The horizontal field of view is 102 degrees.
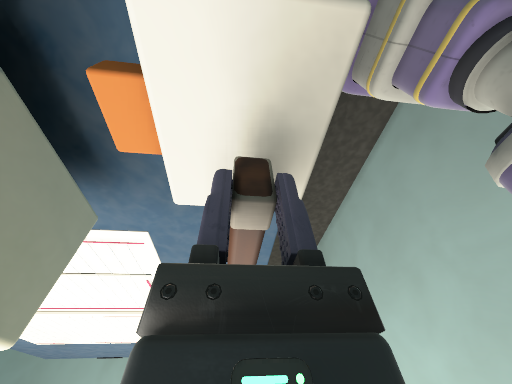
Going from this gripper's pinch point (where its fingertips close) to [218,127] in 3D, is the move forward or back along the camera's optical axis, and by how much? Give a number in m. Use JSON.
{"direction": "forward", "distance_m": 0.033}

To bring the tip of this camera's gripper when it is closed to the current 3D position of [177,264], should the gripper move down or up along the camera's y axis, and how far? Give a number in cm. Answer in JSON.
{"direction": "down", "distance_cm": 3.0}

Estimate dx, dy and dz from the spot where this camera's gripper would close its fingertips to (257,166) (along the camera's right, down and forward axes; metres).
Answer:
(0.002, -0.009, 0.001)

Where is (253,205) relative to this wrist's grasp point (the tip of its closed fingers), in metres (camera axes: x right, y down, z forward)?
(0.000, 0.014, -0.014)

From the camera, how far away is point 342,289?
6.6cm

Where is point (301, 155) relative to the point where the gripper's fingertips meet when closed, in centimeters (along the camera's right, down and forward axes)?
(4.2, -2.6, 5.3)

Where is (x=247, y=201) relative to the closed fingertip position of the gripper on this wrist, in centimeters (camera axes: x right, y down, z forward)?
(-0.3, 1.2, -1.6)

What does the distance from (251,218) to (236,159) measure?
0.136ft

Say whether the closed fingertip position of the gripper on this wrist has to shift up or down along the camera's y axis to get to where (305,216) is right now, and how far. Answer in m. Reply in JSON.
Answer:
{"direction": "down", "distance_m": 0.019}

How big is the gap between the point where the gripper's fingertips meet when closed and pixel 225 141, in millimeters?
59

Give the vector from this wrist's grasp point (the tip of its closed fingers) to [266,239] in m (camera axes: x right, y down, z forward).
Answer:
(0.032, 0.144, 0.467)

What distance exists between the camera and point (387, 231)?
1112 mm

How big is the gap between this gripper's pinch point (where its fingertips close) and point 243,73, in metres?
0.073

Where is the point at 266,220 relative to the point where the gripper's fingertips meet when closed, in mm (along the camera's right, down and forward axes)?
(8, 24, -4)

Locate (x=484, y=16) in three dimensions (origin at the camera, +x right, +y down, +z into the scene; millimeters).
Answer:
(294, -226, 266)

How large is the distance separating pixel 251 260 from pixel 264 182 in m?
0.073

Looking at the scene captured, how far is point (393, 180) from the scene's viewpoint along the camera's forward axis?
1089 millimetres

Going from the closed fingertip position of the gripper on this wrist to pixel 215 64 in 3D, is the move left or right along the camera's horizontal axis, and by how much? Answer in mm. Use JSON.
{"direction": "left", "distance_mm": 25}

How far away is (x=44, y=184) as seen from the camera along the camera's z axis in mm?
279
